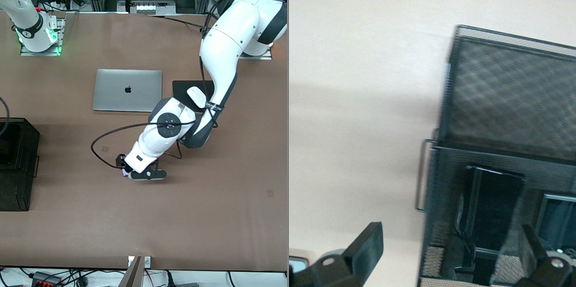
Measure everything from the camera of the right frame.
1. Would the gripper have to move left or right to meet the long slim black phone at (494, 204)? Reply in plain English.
Relative to the gripper, the long slim black phone at (494, 204) is on the right.
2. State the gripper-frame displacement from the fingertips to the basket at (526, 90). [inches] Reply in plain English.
The arm brings its fingertips to the basket at (526, 90) by translating the gripper 4.2 in to the right, 4.8 in up and 8.9 in forward.
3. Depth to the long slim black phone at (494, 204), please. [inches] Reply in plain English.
The camera is separated from the long slim black phone at (494, 204) by 10.7 in.
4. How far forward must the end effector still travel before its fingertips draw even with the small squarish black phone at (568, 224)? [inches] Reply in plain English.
The forward offset of the small squarish black phone at (568, 224) from the gripper's fingertips along the gripper's axis is 4.3 in.
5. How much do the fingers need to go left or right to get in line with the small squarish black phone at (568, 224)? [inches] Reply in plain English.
The TCP must translate sideways to align with the small squarish black phone at (568, 224), by 5.3 in to the right.
